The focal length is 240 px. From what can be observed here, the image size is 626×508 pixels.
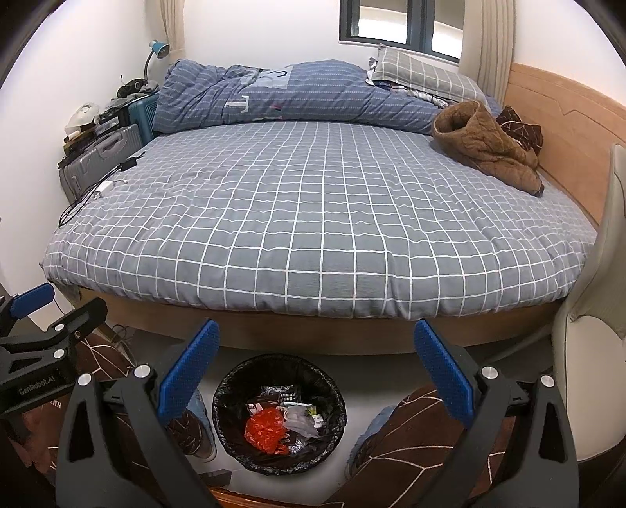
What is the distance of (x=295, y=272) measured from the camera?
0.351m

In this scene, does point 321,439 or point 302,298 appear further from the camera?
point 321,439

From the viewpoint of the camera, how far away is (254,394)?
0.550 metres

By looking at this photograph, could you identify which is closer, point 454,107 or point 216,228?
point 216,228

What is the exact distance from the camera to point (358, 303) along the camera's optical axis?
13.61 inches

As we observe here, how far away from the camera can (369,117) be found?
3.165ft

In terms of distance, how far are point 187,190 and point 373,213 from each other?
0.437 metres

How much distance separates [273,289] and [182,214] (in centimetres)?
26.9

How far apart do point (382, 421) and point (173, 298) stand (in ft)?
2.089

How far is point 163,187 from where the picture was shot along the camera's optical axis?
0.537m

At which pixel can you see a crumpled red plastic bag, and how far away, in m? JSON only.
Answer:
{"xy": [268, 429], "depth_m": 0.444}

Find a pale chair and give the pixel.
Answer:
(586, 351)

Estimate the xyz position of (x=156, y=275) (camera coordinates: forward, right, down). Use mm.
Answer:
(356, -286, 36)

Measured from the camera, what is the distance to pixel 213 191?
0.504 metres

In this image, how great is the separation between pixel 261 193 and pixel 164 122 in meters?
0.927

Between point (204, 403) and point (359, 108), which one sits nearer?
point (204, 403)

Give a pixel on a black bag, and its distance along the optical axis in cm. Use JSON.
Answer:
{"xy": [235, 390], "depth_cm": 47.8}

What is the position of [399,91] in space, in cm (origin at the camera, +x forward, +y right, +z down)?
(92.7, 39.3, -79.8)

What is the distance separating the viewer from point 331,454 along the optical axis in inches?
20.65

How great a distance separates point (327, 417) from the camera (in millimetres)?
470
